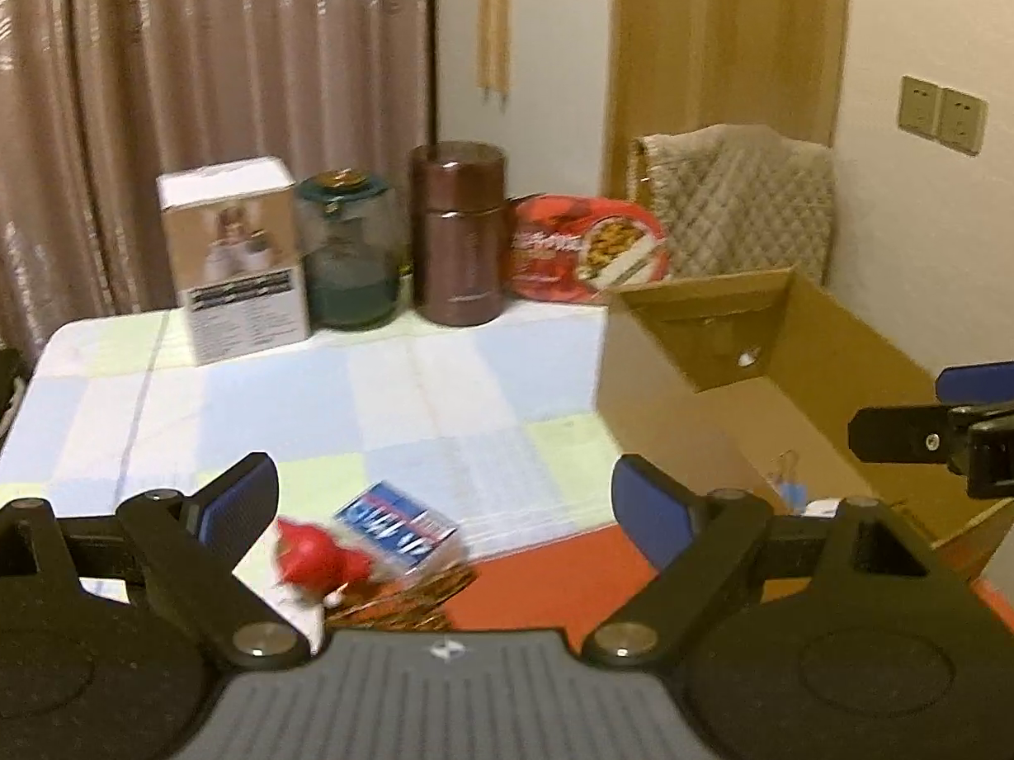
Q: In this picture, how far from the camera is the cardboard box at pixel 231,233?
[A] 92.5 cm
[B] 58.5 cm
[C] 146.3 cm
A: [B]
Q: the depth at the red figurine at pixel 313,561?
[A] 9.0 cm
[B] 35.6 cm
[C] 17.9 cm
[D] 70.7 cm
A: [B]
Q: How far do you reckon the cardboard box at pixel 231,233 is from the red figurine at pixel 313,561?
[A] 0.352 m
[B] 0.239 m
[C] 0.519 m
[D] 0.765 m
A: [A]
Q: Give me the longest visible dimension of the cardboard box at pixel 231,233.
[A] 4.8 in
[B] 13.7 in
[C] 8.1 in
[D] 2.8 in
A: [C]
